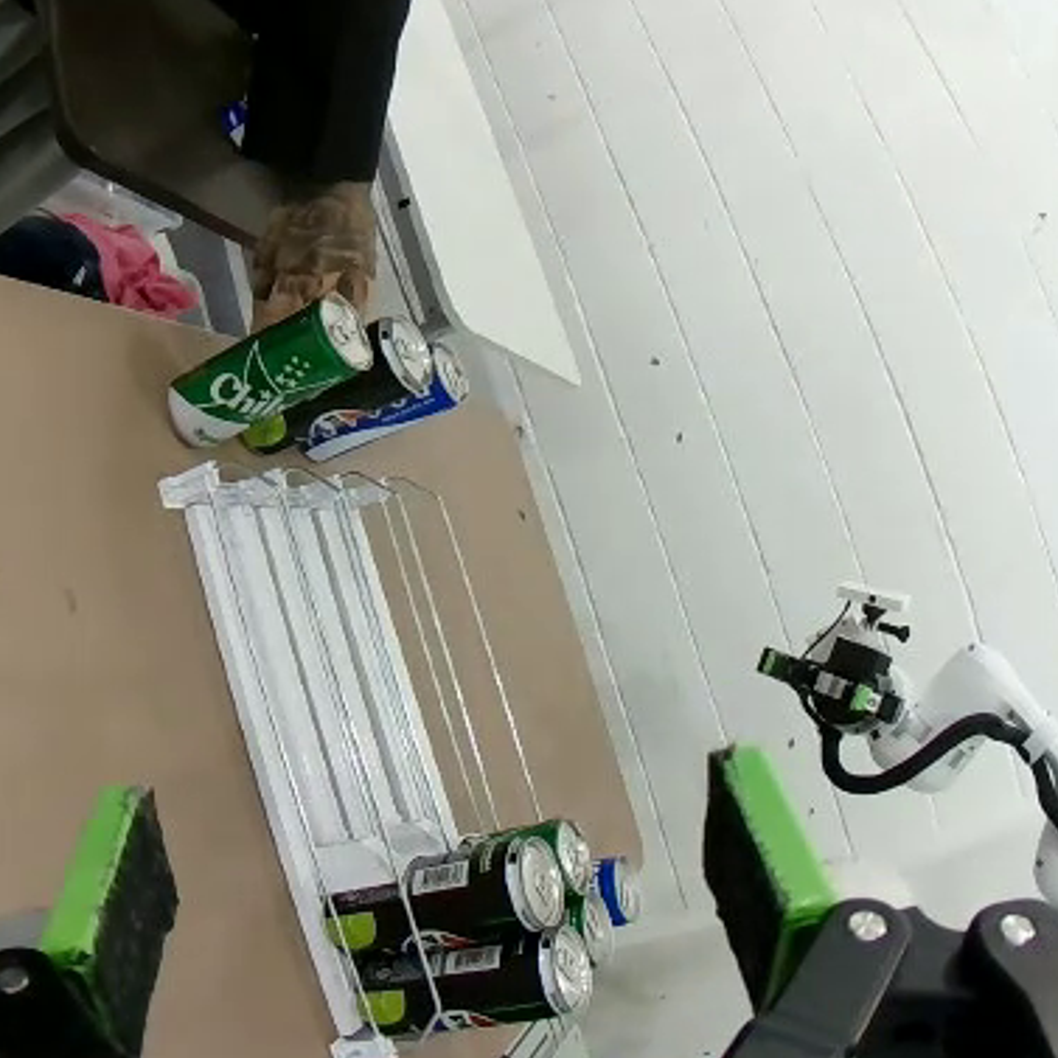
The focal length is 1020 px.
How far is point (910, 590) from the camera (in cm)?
192.8
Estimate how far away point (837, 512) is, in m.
2.00
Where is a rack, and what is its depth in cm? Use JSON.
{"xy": [335, 573], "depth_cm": 73.2}
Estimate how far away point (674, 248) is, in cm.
216.0
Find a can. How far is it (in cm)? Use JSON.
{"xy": [315, 349], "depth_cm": 58.3}
